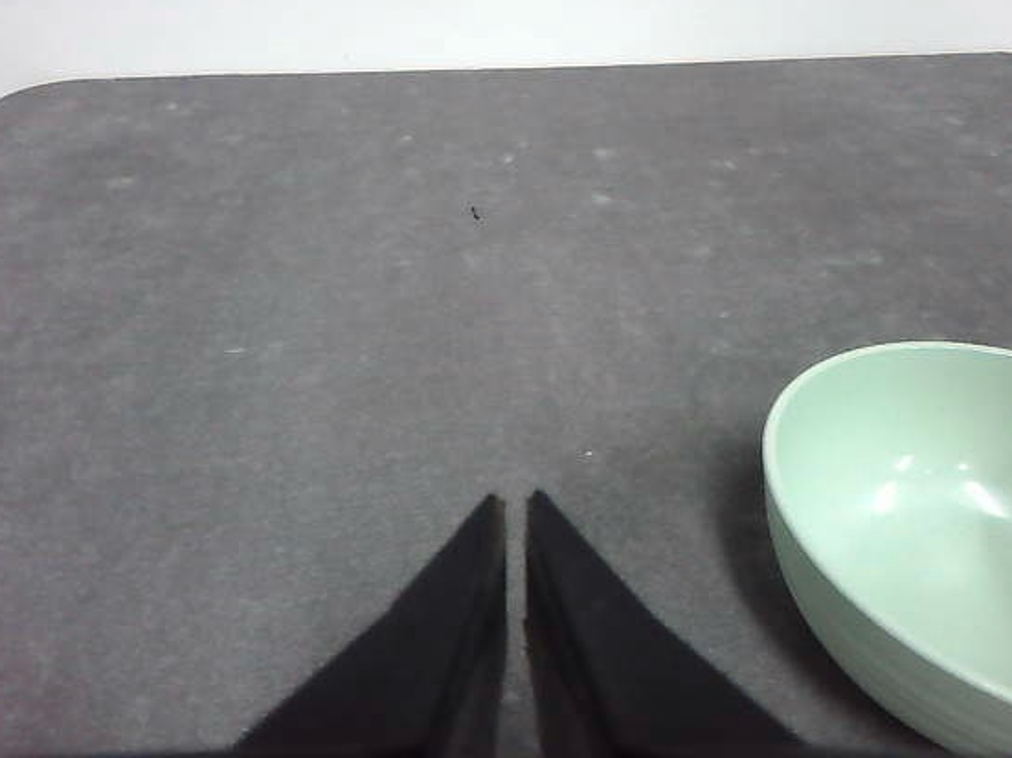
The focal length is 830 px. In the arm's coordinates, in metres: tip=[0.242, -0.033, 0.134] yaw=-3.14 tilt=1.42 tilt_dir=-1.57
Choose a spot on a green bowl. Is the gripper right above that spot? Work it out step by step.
Green bowl: at (944, 522)
Where the gripper would land: below the picture
Error right in the picture: about 0.139 m
Error up in the picture: about 0.118 m
Picture right, in the arm's axes = (cos(yaw), sin(yaw)) = (cos(-3.14), sin(-3.14)) = (-1.000, -0.002)
Picture up, in the arm's axes = (-sin(yaw), cos(yaw)) = (0.002, -1.000)
Move = error right * picture right + error up * picture up = 0.139 * (-1.000, -0.002) + 0.118 * (0.002, -1.000) = (-0.139, -0.118) m
Target = tip + move = (0.242, -0.033) + (-0.139, -0.118) = (0.103, -0.151) m
Distance to move = sqrt((-0.139)^2 + (-0.118)^2) = 0.182 m
Lined up (within 0.02 m)? 0.182 >= 0.02, so no
